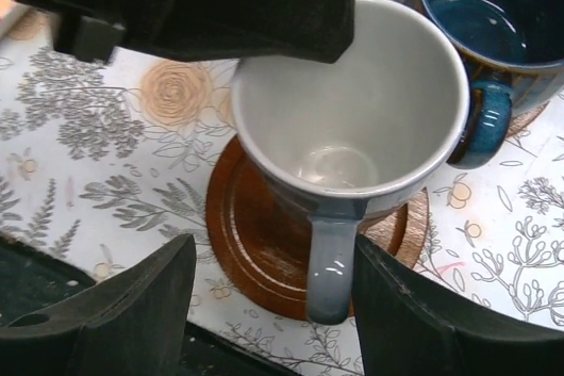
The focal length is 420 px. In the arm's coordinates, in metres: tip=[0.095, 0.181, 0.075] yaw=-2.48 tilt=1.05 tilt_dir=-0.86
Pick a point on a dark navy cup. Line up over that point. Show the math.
Dark navy cup: at (521, 0)
Going straight down, the gripper lands at: (282, 250)
Error right in the image ≈ 0.111 m
Error up in the image ≈ 0.111 m
Image right, in the arm's axes = (cos(yaw), sin(yaw)) = (cos(-2.48), sin(-2.48)) = (-0.789, -0.614)
Image up, in the arm's axes = (-sin(yaw), cos(yaw)) = (0.614, -0.789)
Move = error right * image right + error up * image up = 0.111 * (-0.789, -0.614) + 0.111 * (0.614, -0.789) = (-0.019, -0.156) m
New position = tip + move = (0.095, 0.181) + (-0.019, -0.156) = (0.076, 0.025) m
Length of the move = sqrt((-0.019)^2 + (-0.156)^2) = 0.157 m
Lined up to begin with (within 0.02 m)? 0.157 >= 0.02, so no
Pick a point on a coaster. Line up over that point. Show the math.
Coaster: at (261, 245)
Going straight down, the gripper lands at: (282, 250)
Error right in the image ≈ -0.010 m
Error up in the image ≈ 0.002 m
Image right, in the arm's axes = (cos(yaw), sin(yaw)) = (cos(-2.48), sin(-2.48)) = (-0.789, -0.614)
Image up, in the arm's axes = (-sin(yaw), cos(yaw)) = (0.614, -0.789)
Move = error right * image right + error up * image up = -0.010 * (-0.789, -0.614) + 0.002 * (0.614, -0.789) = (0.009, 0.005) m
New position = tip + move = (0.095, 0.181) + (0.009, 0.005) = (0.104, 0.186) m
Length of the move = sqrt(0.009^2 + 0.005^2) = 0.010 m
Lined up to begin with (within 0.02 m)? 0.010 < 0.02, so yes
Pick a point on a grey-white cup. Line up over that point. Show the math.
Grey-white cup: at (346, 137)
Going straight down, the gripper lands at: (282, 250)
Error right in the image ≈ 0.029 m
Error up in the image ≈ 0.043 m
Image right, in the arm's axes = (cos(yaw), sin(yaw)) = (cos(-2.48), sin(-2.48)) = (-0.789, -0.614)
Image up, in the arm's axes = (-sin(yaw), cos(yaw)) = (0.614, -0.789)
Move = error right * image right + error up * image up = 0.029 * (-0.789, -0.614) + 0.043 * (0.614, -0.789) = (0.004, -0.052) m
New position = tip + move = (0.095, 0.181) + (0.004, -0.052) = (0.099, 0.129) m
Length of the move = sqrt(0.004^2 + (-0.052)^2) = 0.052 m
Lined up to begin with (within 0.02 m)? 0.052 >= 0.02, so no
